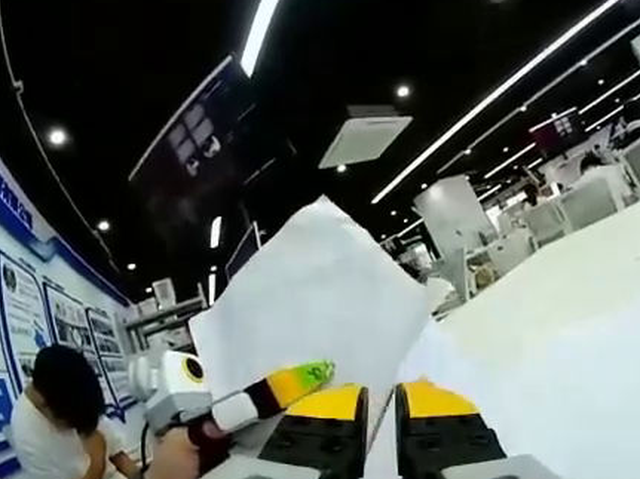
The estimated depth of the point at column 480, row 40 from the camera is 279 cm.
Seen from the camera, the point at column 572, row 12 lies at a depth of 221 cm.
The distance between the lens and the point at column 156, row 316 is 430 cm.
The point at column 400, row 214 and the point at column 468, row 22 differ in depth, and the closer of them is the point at column 468, row 22.
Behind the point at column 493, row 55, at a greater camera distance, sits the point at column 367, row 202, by 264 cm.
